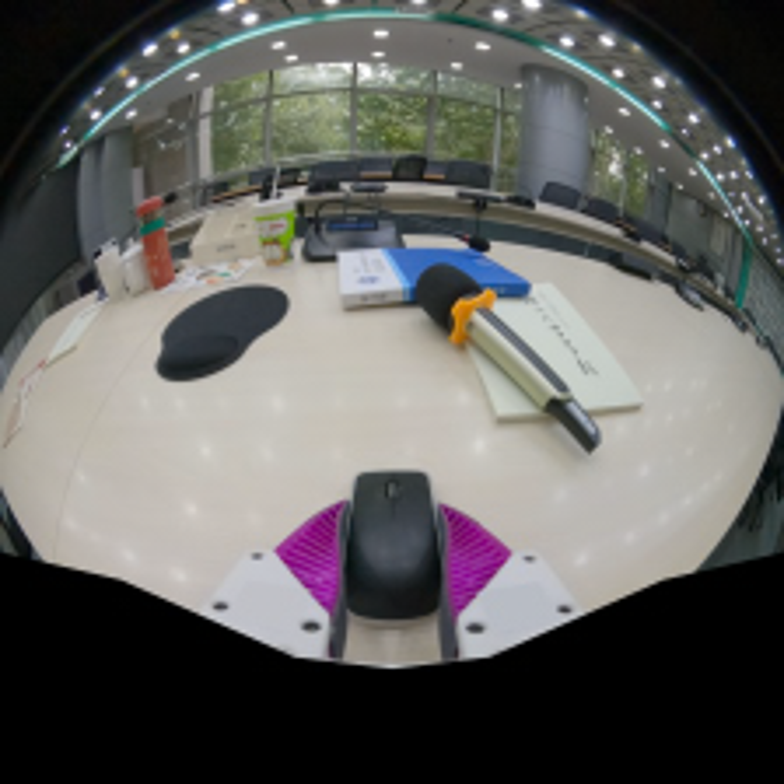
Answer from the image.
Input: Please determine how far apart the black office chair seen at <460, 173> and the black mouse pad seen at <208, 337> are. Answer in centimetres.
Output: About 316.2 centimetres apart.
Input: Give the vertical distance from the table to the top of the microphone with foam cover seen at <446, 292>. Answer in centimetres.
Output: Its top is 7.3 centimetres up.
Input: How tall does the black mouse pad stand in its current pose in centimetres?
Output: Its top is 1.6 centimetres up.
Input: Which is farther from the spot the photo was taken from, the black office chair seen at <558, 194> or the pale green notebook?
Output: The farther one is the black office chair.
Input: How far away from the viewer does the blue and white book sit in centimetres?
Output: Close to 43.5 centimetres.
